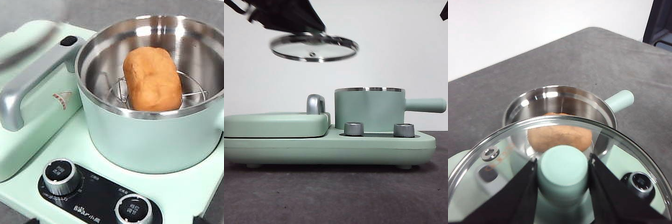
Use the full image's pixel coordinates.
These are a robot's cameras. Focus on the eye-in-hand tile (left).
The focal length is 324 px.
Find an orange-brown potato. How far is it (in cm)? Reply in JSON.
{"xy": [152, 78], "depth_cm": 30.6}
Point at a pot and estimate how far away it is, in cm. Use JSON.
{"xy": [160, 132], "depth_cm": 28.5}
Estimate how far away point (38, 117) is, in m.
0.354
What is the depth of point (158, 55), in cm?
32.4
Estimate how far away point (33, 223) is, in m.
0.115
